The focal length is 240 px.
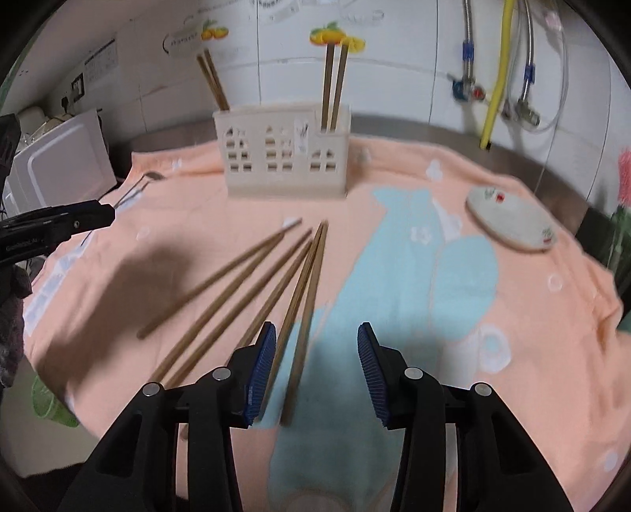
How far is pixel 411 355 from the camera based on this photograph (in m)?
0.178

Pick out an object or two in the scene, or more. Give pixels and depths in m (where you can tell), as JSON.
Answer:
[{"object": "small plate", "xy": [511, 221], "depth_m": 0.319}, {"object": "tiled wall", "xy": [394, 79], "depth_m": 0.322}, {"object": "towel", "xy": [532, 355]}, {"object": "utensil holder", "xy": [284, 154], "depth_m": 0.307}, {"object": "microwave", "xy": [59, 166]}]

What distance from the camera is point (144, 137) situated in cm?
42.5

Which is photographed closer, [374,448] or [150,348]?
[374,448]

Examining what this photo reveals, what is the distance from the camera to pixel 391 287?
9.13 inches

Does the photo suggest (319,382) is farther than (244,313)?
No

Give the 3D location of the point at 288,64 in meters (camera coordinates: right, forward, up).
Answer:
(-0.048, 0.329, 0.377)

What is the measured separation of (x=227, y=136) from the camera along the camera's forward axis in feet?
0.961

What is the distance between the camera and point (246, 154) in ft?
1.020

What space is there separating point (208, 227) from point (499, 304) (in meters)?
0.374

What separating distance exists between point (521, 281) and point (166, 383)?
0.400 m

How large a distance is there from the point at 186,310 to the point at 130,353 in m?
0.075

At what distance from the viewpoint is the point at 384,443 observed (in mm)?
129

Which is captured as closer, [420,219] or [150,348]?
[150,348]

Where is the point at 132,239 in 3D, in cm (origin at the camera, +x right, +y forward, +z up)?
(-27.7, 29.2, 4.3)

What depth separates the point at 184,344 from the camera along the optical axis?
18.2 cm

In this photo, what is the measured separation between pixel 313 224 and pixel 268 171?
0.353ft

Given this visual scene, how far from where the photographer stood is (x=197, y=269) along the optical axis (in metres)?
0.249
